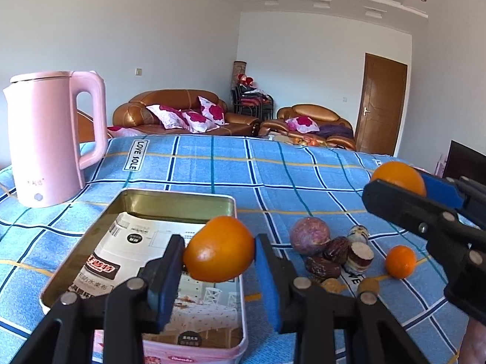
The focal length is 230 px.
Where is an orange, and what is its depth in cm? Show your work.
Pixel: (218, 245)
Opposite edges: (194, 278), (246, 226)
Apparent span = √((246 − 194)² + (278 − 226)²) = 74 px
Actual span ≈ 3.7 cm
Depth = focal length × actual span ÷ apparent span = 230 × 3.7 ÷ 74 = 11.5 cm
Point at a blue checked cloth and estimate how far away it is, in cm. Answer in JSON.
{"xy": [299, 174], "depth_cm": 45.5}
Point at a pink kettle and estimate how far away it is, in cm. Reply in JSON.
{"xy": [47, 141], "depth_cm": 27.0}
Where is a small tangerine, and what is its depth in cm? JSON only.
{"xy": [401, 262], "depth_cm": 19.9}
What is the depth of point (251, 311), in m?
0.18
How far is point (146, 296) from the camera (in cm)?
7.5
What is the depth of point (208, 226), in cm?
11.4
